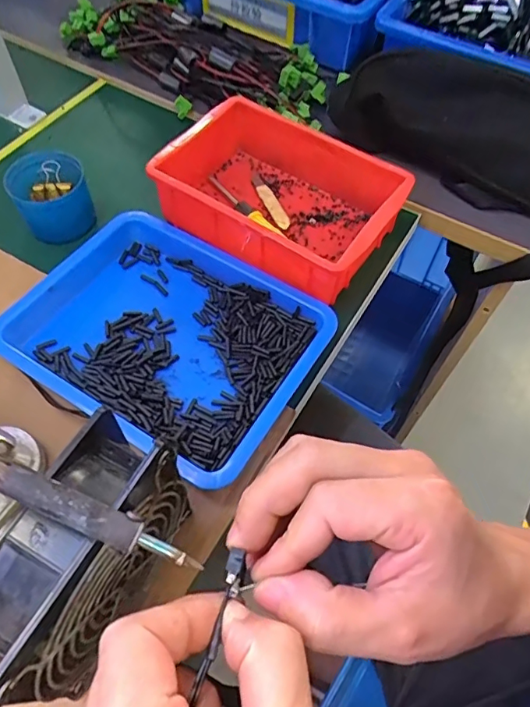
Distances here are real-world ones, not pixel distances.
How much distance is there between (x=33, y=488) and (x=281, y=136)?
40.5 cm

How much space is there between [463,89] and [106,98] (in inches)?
15.28

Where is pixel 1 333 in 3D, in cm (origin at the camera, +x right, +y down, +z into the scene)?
(-19.4, -1.5, 38.1)

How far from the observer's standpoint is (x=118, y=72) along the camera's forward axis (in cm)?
61.2

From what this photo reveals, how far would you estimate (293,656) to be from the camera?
0.606 ft

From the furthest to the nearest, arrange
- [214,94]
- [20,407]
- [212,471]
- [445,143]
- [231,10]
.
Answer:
[231,10] → [214,94] → [445,143] → [20,407] → [212,471]

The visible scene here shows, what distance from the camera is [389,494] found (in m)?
0.209

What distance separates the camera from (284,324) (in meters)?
0.416

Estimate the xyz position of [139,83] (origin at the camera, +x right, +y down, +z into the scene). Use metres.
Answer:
(-0.146, -0.313, 0.598)

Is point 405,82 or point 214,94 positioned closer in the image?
point 405,82

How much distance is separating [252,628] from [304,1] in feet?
2.149

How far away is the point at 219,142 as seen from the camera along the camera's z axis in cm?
49.7

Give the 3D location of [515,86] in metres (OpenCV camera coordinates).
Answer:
(0.219, -0.233, 0.450)

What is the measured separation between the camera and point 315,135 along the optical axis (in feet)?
1.559

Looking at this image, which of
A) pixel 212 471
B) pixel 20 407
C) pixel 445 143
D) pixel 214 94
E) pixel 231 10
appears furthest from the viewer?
pixel 231 10

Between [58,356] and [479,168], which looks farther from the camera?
[479,168]

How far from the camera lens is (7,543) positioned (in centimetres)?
21.8

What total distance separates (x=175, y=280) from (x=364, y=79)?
0.263 metres

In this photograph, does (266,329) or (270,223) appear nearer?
(266,329)

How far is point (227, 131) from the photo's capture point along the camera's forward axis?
1.625 feet

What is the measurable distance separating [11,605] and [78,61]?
0.631 meters

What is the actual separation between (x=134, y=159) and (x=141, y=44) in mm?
154

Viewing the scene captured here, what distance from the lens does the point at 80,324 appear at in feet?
1.352
